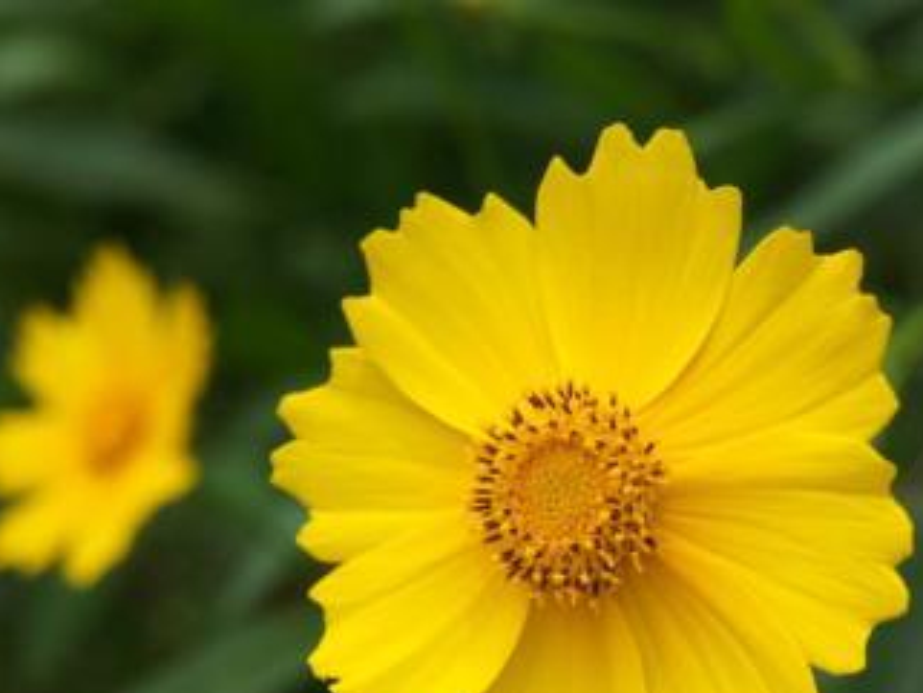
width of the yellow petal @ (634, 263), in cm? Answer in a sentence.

The yellow petal @ (634, 263) has a width of 1.3 cm.

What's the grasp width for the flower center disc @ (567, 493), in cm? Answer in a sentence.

To grasp the flower center disc @ (567, 493), the gripper must open about 1.4 cm.

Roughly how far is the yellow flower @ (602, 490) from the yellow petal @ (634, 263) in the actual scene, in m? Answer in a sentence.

The segment joining the yellow flower @ (602, 490) and the yellow petal @ (634, 263) has a length of 0.017 m.

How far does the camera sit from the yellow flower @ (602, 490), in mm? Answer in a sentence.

The distance between the lens and the yellow flower @ (602, 490) is 210 mm.

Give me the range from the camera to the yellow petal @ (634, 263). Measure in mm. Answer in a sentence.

Seen from the camera, the yellow petal @ (634, 263) lies at a depth of 206 mm.

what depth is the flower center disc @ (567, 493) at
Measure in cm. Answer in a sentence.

Relative to the camera, the flower center disc @ (567, 493) sits at a depth of 21.2 cm.

